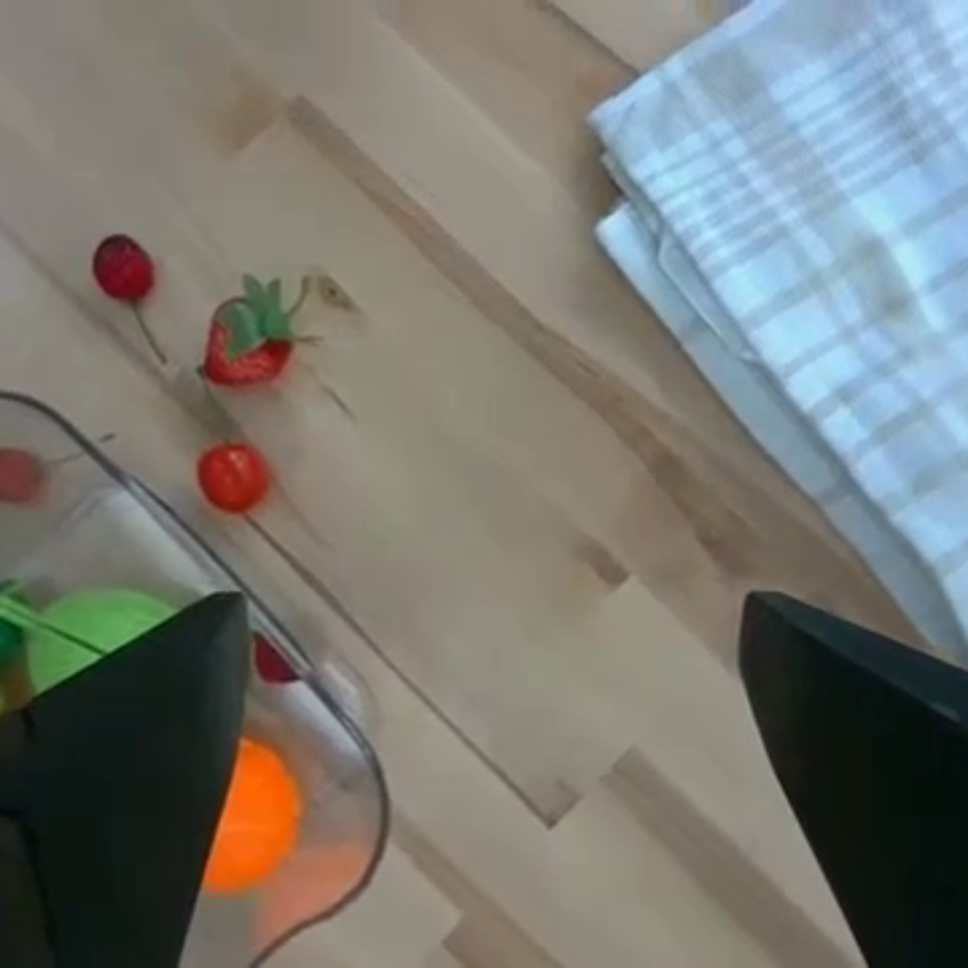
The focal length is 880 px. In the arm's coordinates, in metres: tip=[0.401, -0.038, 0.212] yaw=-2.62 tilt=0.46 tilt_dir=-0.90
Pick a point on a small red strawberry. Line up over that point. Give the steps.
Small red strawberry: pixel (254, 337)
Where the gripper would land: (508, 585)
Offset right in the picture ≈ -0.089 m
Offset up in the picture ≈ 0.087 m
Picture right, in the arm's axes = (cos(yaw), sin(yaw)) = (cos(-2.62), sin(-2.62)) = (-0.867, -0.498)
Picture up, in the arm's axes = (-sin(yaw), cos(yaw)) = (0.498, -0.867)
Move = offset right · picture right + offset up · picture up = -0.089 · (-0.867, -0.498) + 0.087 · (0.498, -0.867) = (0.120, -0.031) m
Target = tip + move = (0.401, -0.038) + (0.120, -0.031) = (0.521, -0.069) m
Length of the move = √(0.120² + (-0.031)²) = 0.124 m
Lined up to begin with (within 0.02 m)? 0.124 ≥ 0.02, so no
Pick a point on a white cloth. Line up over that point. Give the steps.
White cloth: pixel (958, 251)
Where the gripper would land: (508, 585)
Offset right in the picture ≈ 0.161 m
Offset up in the picture ≈ 0.119 m
Picture right, in the arm's axes = (cos(yaw), sin(yaw)) = (cos(-2.62), sin(-2.62)) = (-0.867, -0.498)
Picture up, in the arm's axes = (-sin(yaw), cos(yaw)) = (0.498, -0.867)
Move = offset right · picture right + offset up · picture up = 0.161 · (-0.867, -0.498) + 0.119 · (0.498, -0.867) = (-0.080, -0.183) m
Target = tip + move = (0.401, -0.038) + (-0.080, -0.183) = (0.321, -0.221) m
Length of the move = √((-0.080)² + (-0.183)²) = 0.200 m
Lined up to begin with (within 0.02 m)? 0.200 ≥ 0.02, so no
